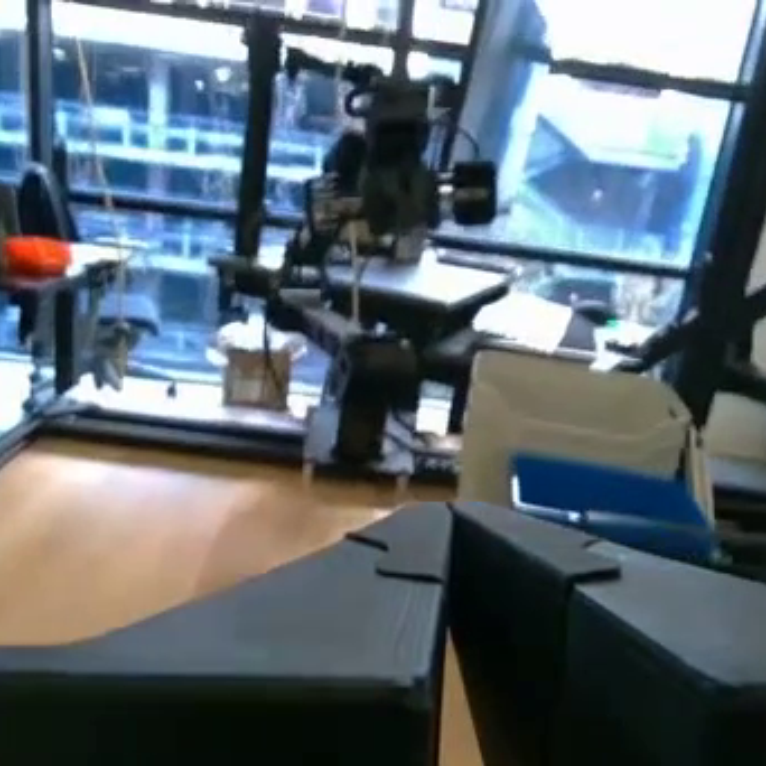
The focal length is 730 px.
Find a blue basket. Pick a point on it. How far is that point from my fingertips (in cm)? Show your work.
Where the fingertips would meet: at (449, 539), depth ≈ 11.0 cm
Blue basket: at (585, 489), depth ≈ 65.4 cm
Ahead = object depth - fingertip depth = 65.4 - 11.0 = 54.4 cm
Right of the fingertips ≈ 17.4 cm
Down from the fingertips ≈ 5.0 cm
Straight-line distance = sqrt(ahead^2 + right^2 + down^2) = sqrt(54.4^2 + 17.4^2 + 5.0^2) = 57.3 cm
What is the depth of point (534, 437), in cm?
66.6
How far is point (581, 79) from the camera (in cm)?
313.2
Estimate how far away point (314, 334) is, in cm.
95.8
